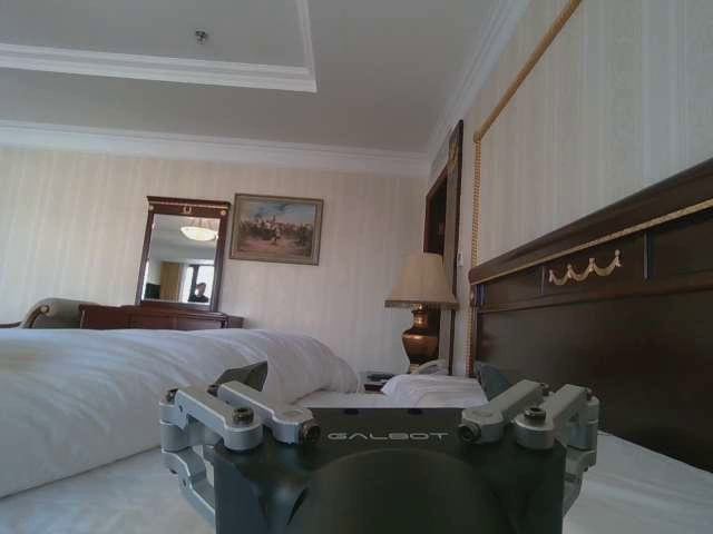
(1) Q: distance between the point at (231, 280) and the point at (448, 270)? Answer in feet. No need to be exact. Digits only.
Solution: 6
(2) Tell me how far into the scene the point at (448, 270) sits, measured from the camera. Answer in feet. No need to be exact. Digits only.
Solution: 9
(3) Could you estimate how far the point at (231, 280) is from the camera? Answer in feet. No need to be exact. Digits only.
Solution: 13
